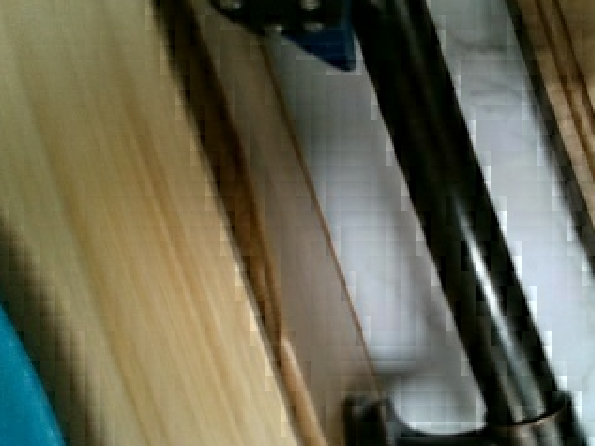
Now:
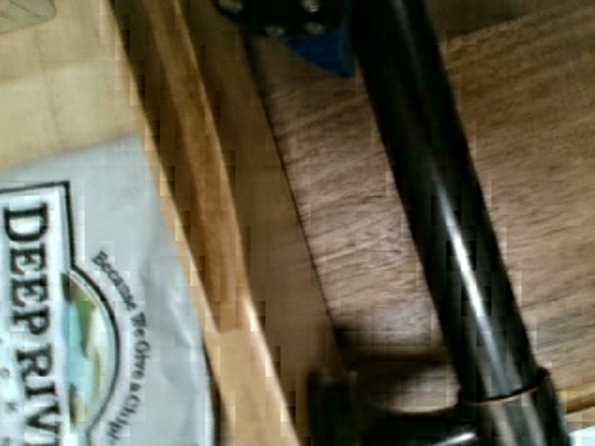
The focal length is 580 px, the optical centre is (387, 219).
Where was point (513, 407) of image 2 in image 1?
moved
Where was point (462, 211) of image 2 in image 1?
moved
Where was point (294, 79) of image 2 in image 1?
out of view
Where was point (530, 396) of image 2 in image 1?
moved
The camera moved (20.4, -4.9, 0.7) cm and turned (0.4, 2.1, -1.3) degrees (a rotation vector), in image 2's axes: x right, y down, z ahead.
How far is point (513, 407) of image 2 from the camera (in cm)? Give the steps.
Same point in image 1: it moved, so can't triangulate
Depth by eye: about 14.7 cm
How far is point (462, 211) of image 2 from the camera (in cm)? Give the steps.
Same point in image 1: it moved, so can't triangulate
Depth by eye: about 14.4 cm
